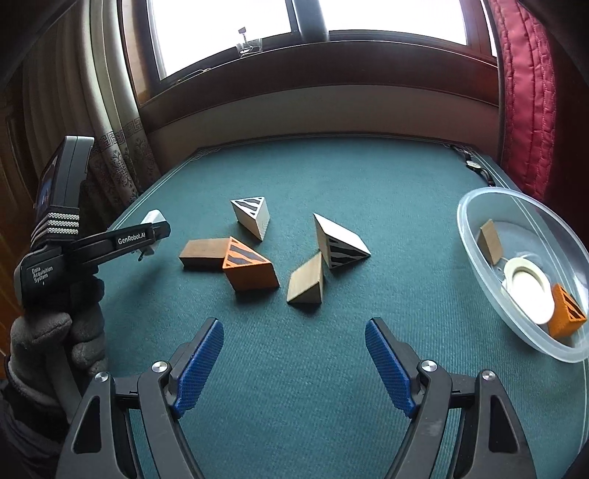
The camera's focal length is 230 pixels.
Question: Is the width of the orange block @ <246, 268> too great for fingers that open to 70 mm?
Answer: No.

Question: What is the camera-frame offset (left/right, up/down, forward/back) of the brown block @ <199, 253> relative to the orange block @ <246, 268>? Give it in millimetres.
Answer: 61 mm to the left / 13 mm up / 44 mm forward.

